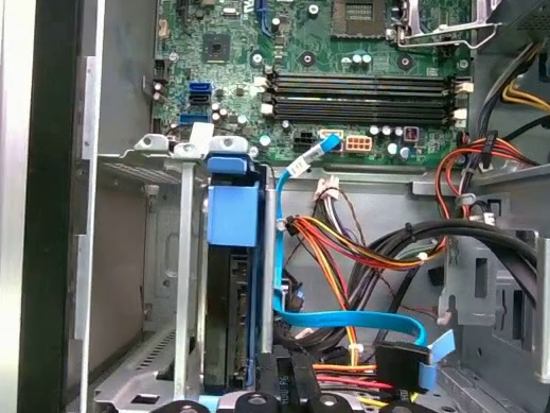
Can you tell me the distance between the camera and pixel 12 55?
348 mm

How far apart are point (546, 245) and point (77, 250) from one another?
19.8 cm

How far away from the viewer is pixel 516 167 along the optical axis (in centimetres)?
28.3

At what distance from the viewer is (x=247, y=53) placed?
0.331m

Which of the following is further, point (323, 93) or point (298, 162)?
point (323, 93)

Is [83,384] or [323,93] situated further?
[323,93]

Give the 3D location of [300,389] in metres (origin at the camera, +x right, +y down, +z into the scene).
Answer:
(0.007, 0.054, 0.123)

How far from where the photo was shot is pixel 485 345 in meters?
0.292

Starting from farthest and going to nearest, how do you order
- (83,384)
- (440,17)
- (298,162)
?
(440,17) → (298,162) → (83,384)

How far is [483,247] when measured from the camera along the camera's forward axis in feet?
0.929

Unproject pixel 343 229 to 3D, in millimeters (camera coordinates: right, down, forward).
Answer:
(50, 17, 306)

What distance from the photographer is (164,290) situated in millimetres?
336

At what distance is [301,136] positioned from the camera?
1.047 feet

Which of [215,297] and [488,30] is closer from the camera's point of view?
[215,297]

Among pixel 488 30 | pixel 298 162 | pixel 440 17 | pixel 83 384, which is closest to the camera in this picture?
pixel 83 384

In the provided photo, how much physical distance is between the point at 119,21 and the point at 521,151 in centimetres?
31.3

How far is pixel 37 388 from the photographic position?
0.166 metres

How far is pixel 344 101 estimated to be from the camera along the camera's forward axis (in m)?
0.324

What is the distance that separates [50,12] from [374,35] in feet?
0.779

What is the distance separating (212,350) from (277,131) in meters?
0.189

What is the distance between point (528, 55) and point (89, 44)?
0.301 metres

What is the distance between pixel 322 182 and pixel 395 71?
10.3cm

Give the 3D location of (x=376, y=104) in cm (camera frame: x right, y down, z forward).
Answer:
(7.7, -7.7, 32.3)
